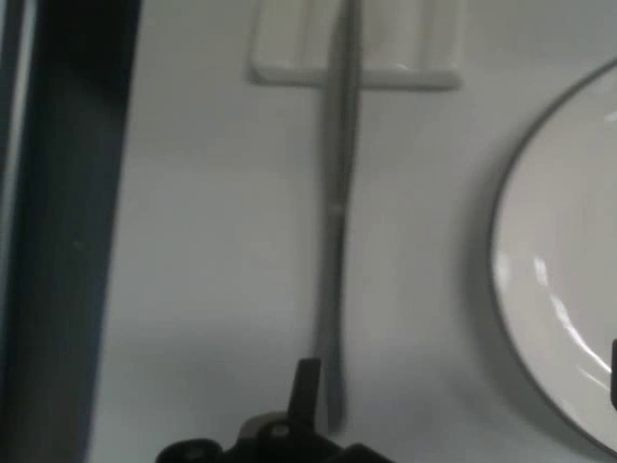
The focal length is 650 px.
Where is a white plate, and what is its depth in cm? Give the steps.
Pixel: (590, 237)
Edges: (591, 77), (591, 436)
Apparent size = 436 − 77 = 359 px
Real size ≈ 15.4 cm
Distance from the camera = focal length × real size ÷ apparent size = 650 × 15.4 ÷ 359 = 27.9 cm
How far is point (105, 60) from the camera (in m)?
0.57
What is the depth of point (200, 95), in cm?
35.2
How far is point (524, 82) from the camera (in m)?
0.31
